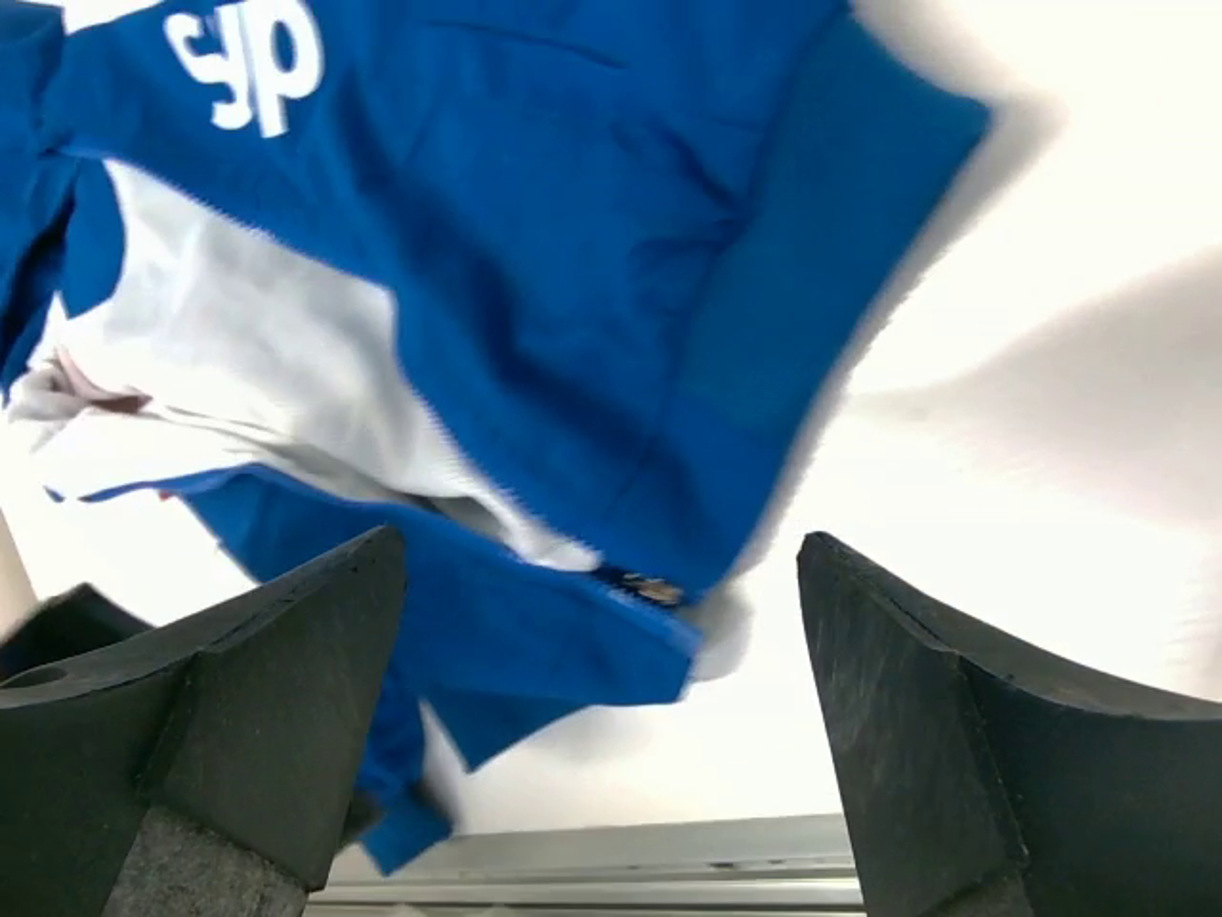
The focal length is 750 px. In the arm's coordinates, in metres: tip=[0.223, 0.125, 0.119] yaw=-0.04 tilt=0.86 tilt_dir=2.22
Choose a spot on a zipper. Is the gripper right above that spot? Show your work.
Zipper: at (640, 587)
Spot straight below the gripper: (818, 446)
Error right in the picture ≈ -0.053 m
Error up in the picture ≈ -0.054 m
Picture right, in the arm's axes = (cos(yaw), sin(yaw)) = (cos(-0.04), sin(-0.04)) = (0.999, -0.040)
Picture up, in the arm's axes = (-sin(yaw), cos(yaw)) = (0.040, 0.999)
Move = error right * picture right + error up * picture up = -0.053 * (0.999, -0.040) + (-0.054) * (0.040, 0.999) = (-0.055, -0.052) m
New position = tip + move = (0.223, 0.125) + (-0.055, -0.052) = (0.168, 0.073) m
Distance to move = sqrt((-0.055)^2 + (-0.052)^2) = 0.076 m
Lined up (within 0.02 m)? 0.076 >= 0.02, so no
